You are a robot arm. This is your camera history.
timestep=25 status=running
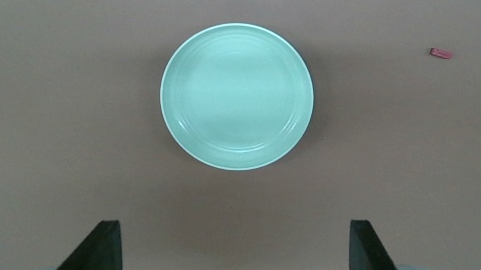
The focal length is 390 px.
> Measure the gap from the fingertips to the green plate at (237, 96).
roughly 14.0 in
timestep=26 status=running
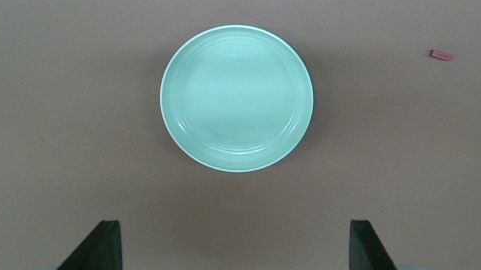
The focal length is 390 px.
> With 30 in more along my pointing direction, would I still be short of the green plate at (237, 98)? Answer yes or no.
no
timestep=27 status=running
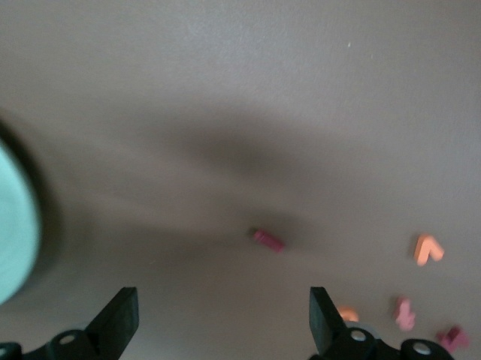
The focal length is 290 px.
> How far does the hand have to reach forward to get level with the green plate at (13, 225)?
roughly 2.5 in
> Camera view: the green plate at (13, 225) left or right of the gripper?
left
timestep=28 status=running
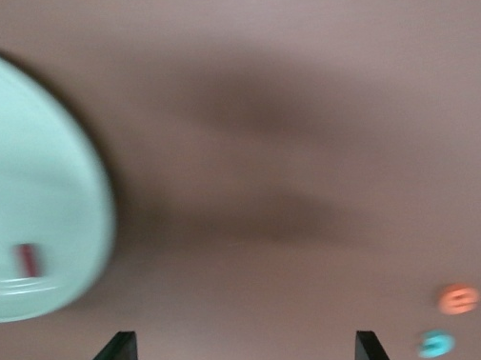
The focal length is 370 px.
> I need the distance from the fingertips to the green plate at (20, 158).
roughly 7.3 in
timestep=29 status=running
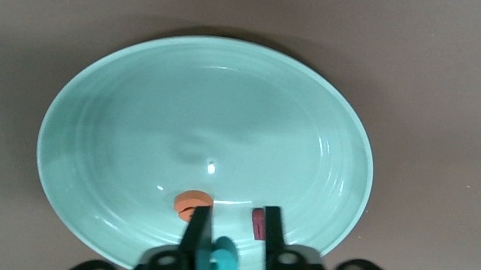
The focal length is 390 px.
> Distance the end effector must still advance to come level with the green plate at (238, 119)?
roughly 2.7 in
